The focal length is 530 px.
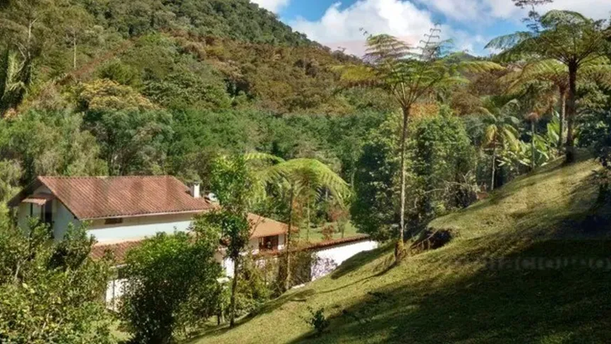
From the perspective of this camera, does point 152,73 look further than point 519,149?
Yes

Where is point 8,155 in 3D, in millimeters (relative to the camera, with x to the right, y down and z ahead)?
(-14363, -820, 25497)

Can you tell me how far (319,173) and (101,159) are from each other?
21920 millimetres

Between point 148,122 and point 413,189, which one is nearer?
point 413,189

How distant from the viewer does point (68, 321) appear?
6160mm

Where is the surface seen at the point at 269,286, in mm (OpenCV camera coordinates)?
(-1017, 3201, 14756)

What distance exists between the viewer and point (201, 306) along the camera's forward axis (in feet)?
33.3

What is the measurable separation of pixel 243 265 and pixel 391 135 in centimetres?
952

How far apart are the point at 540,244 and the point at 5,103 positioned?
3244 cm

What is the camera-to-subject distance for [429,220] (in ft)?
39.0

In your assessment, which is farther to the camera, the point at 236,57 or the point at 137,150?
the point at 236,57

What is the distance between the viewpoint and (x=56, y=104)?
3056 cm

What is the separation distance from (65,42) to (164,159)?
1587cm

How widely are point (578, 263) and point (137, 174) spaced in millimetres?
28139

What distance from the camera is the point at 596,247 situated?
6.67 meters

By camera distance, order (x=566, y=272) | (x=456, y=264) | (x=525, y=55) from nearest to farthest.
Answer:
(x=566, y=272)
(x=456, y=264)
(x=525, y=55)

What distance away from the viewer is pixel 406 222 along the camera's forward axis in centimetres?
1874

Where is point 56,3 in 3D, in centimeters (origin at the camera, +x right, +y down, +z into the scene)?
(-1596, -1077, 3379)

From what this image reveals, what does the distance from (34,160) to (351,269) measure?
20.4 metres

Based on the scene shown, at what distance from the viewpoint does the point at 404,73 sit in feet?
29.8

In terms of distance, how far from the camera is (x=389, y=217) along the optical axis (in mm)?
19926

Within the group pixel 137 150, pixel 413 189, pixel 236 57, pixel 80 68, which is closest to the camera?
pixel 413 189

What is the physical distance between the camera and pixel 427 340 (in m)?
5.75
